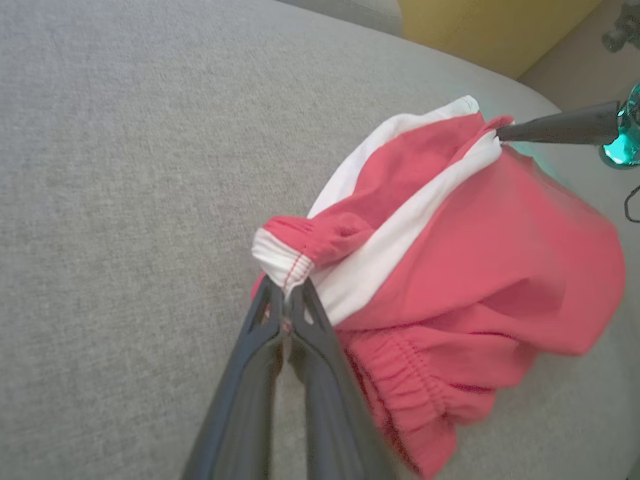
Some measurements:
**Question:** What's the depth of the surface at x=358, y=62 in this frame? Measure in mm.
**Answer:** 288 mm or so.

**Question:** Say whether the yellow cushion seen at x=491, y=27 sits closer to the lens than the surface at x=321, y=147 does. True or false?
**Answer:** false

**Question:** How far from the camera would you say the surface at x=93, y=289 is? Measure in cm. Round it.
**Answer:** Somewhere near 10 cm.

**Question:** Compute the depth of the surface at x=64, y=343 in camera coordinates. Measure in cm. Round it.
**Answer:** I'd say 9 cm.

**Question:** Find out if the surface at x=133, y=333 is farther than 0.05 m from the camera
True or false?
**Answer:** true

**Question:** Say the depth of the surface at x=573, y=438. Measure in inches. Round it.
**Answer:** About 8 in.

